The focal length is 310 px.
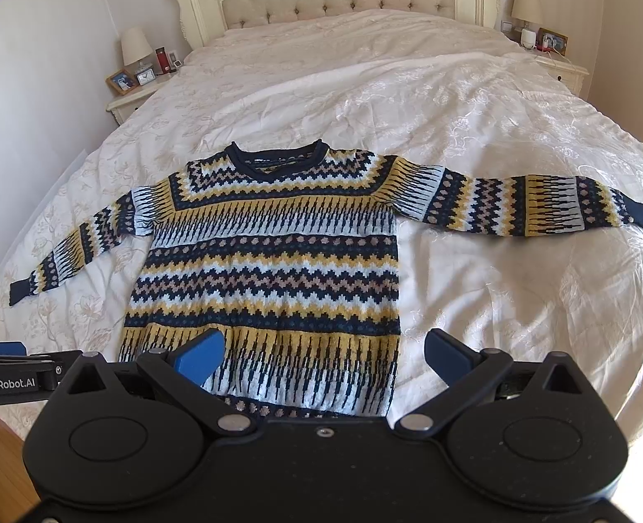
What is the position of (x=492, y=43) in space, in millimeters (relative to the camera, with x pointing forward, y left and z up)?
(980, -772, 990)

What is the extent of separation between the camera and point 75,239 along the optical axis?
48.7cm

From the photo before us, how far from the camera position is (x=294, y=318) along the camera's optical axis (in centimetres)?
35.6

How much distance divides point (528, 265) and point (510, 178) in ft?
0.529

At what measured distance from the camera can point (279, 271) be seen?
40.4cm

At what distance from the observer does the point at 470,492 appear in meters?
0.036

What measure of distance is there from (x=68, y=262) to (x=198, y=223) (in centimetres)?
30.8

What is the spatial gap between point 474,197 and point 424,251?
13.4 cm

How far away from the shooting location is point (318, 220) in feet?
1.489

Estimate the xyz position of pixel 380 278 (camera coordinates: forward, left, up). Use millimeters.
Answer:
(372, -72, -20)

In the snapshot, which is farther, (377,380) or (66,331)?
(66,331)

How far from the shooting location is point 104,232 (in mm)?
499

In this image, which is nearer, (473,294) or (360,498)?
(360,498)

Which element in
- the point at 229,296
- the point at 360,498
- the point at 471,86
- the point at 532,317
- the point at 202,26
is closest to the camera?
the point at 360,498

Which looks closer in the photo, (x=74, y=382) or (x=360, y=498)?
(x=360, y=498)

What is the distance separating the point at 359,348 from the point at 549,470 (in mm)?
297

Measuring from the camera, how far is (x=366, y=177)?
50.3 cm

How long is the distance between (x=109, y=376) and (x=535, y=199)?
49.2cm

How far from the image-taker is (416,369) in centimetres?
30.7

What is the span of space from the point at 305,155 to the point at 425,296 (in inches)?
13.91

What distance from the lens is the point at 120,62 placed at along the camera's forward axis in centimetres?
143.7

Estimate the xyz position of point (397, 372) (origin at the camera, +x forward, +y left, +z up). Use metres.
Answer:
(0.306, -0.081, -0.117)

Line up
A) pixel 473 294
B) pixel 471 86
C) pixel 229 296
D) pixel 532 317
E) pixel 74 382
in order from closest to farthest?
pixel 74 382 < pixel 532 317 < pixel 473 294 < pixel 229 296 < pixel 471 86
